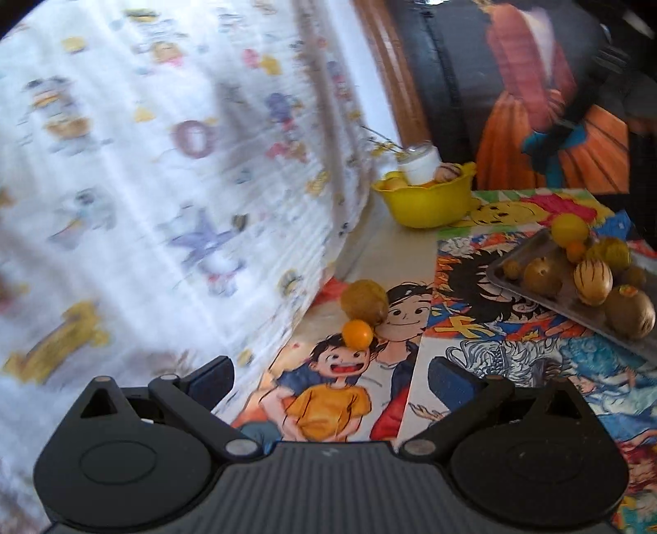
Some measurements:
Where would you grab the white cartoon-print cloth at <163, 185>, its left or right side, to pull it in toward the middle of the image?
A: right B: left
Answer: A
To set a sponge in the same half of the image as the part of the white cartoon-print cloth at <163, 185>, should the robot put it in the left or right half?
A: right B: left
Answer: B
